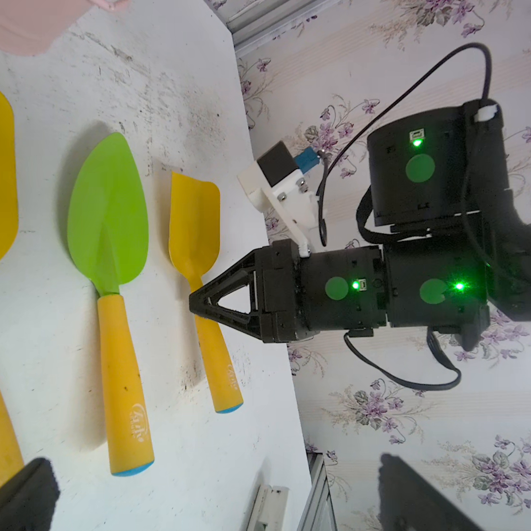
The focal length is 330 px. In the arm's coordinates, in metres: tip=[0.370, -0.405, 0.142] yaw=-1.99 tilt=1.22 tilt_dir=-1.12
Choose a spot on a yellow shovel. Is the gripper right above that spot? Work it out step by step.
Yellow shovel: pixel (195, 196)
Spot straight below the gripper: (16, 451)
Gap right in the image ≈ 0.124 m
Gap up in the image ≈ 0.195 m
Image right, in the arm's axes = (cos(yaw), sin(yaw)) = (cos(-1.99), sin(-1.99)) = (-0.407, -0.913)
Image up, in the arm's axes = (-sin(yaw), cos(yaw)) = (0.913, -0.407)
Move = gap right * image right + gap up * image up = 0.124 * (-0.407, -0.913) + 0.195 * (0.913, -0.407) = (0.128, -0.193) m
Goal = tip + move = (0.370, -0.405) + (0.128, -0.193) = (0.498, -0.598) m
Length of the move = sqrt(0.128^2 + (-0.193)^2) = 0.232 m
Lined up (within 0.02 m)? 0.232 >= 0.02, so no
